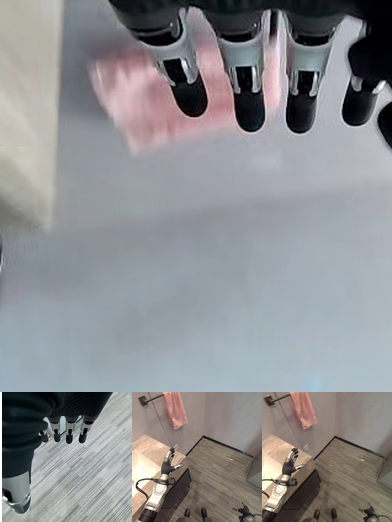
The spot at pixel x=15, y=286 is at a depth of 1189 millimetres.
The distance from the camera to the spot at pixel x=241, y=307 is 1080 millimetres.
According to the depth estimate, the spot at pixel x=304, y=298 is 1062 millimetres from the camera.
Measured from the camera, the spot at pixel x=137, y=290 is 1141 millimetres away.
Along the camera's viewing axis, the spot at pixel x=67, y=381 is 1075 millimetres out.
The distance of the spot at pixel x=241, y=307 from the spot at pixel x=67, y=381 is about 461 millimetres.
